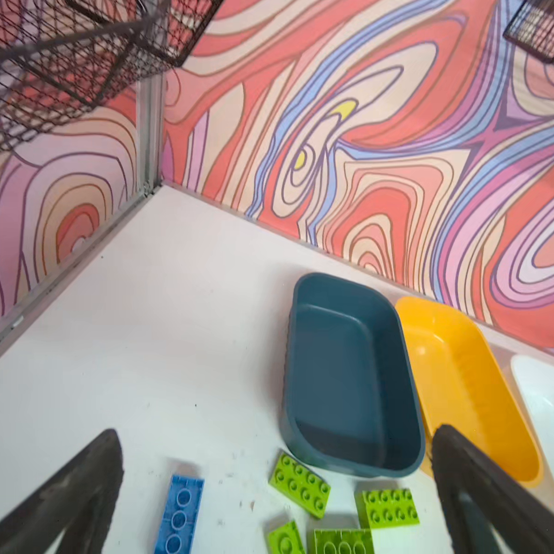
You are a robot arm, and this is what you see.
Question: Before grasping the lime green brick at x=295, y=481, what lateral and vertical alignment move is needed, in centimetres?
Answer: It needs 2.7 cm right and 25.0 cm down.

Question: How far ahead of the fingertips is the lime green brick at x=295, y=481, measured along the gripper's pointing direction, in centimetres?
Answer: The lime green brick at x=295, y=481 is 14.2 cm ahead.

